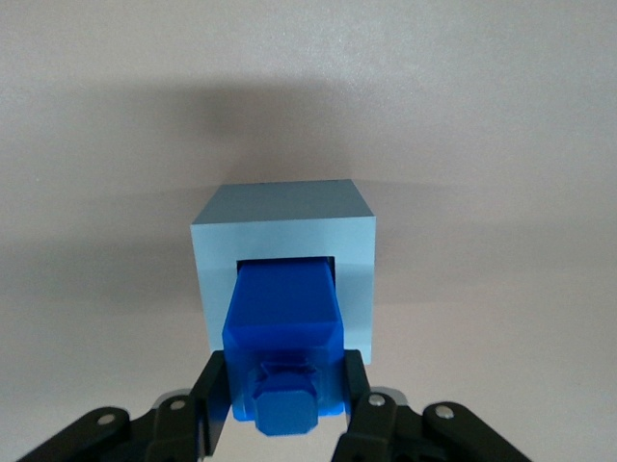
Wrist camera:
> Depth to point (486, 115), please.
[a] 0.121 metres
[b] 0.247 metres
[b] 0.247 metres
> Depth to point (539, 205), please.
[a] 0.272 metres
[b] 0.163 metres
[c] 0.452 metres
[a] 0.272 metres
> How far does point (358, 414) sit from point (435, 108)?
[a] 0.308 metres
[b] 0.683 metres
[c] 0.207 metres
[d] 0.459 metres
[c] 0.207 metres
> Is the camera more than 0.05 metres away from point (358, 414)?
[a] No
[b] Yes
[b] Yes
> Answer this for the image: point (419, 338) closer to the camera than point (278, 93)?
[a] Yes
[b] No
[b] No
